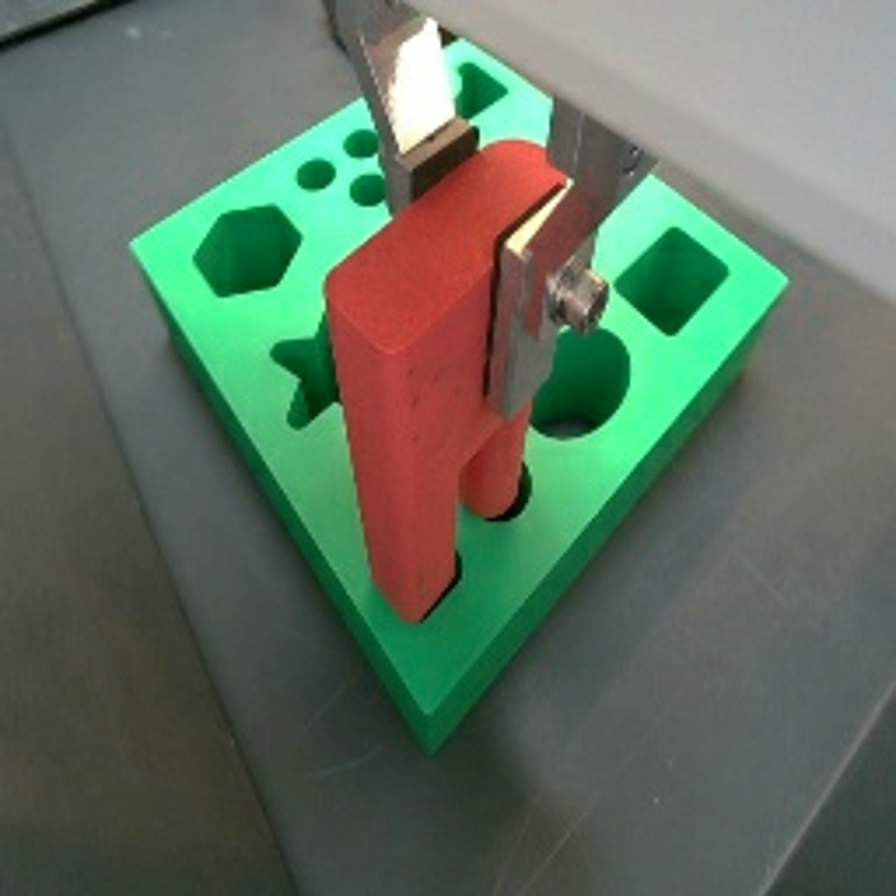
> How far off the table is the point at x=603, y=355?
3.9 centimeters
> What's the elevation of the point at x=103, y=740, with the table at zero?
4.3 centimeters
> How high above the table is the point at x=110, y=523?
2.2 centimeters
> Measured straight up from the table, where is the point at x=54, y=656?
4.9 centimeters
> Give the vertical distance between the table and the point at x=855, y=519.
0.0 centimeters
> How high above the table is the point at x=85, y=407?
1.7 centimeters
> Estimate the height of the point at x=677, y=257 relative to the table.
3.8 centimeters
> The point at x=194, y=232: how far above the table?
5.0 centimeters
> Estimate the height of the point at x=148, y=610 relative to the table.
2.0 centimeters
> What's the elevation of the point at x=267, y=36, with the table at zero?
0.0 centimeters
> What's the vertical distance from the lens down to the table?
22.9 centimeters
